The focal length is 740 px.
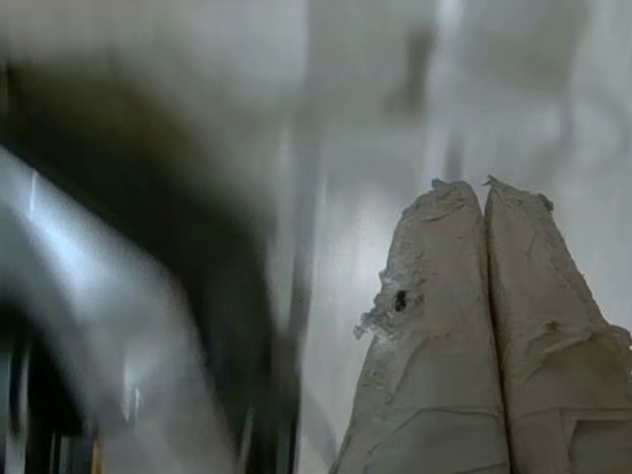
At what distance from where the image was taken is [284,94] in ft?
2.099

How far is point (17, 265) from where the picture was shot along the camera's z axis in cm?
46.4

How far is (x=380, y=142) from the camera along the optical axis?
650 millimetres

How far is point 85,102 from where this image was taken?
66.8cm

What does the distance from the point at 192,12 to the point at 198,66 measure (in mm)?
44

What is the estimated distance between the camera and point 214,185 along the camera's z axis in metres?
0.693

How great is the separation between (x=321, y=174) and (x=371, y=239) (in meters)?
0.080

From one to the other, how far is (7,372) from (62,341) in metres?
0.048

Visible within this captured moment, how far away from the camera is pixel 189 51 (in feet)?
2.070

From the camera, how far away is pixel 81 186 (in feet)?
1.596

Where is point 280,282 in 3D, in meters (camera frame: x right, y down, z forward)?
(-0.031, 0.046, 0.738)

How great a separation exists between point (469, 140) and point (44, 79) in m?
0.363

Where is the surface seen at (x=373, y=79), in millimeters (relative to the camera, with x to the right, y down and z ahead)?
(51, -130, 622)

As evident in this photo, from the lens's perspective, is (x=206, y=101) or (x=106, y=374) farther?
(x=206, y=101)

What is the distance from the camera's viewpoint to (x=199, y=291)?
54.0cm

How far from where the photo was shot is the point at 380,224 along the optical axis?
694 millimetres

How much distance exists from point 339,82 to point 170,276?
0.232 metres

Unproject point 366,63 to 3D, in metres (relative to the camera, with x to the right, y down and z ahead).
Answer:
(0.045, -0.142, 0.616)

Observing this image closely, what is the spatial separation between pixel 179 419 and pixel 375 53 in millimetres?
323
